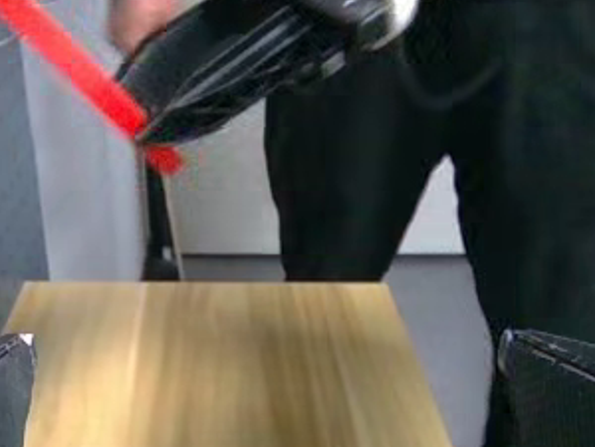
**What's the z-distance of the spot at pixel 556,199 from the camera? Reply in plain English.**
Around 82 cm.

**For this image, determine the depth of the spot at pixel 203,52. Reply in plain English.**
It's 29 cm away.

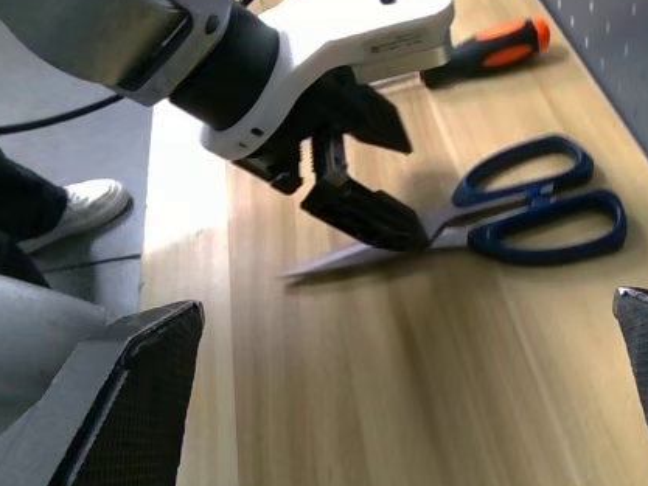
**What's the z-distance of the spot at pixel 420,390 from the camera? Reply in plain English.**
Around 26 cm.

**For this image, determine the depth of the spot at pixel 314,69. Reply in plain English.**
It's 25 cm away.

